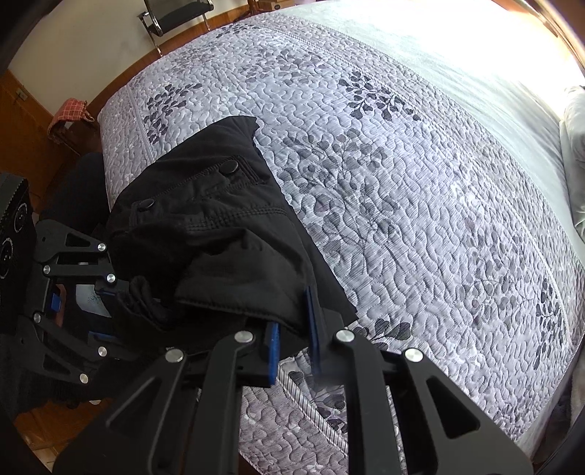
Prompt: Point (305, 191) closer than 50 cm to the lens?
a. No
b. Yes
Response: b

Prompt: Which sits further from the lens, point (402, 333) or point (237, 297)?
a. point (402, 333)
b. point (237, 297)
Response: a

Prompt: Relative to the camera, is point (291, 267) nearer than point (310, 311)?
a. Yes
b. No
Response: b

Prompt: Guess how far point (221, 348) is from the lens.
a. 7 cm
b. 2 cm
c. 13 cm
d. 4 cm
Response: a

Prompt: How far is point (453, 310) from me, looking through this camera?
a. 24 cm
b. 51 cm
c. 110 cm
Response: a

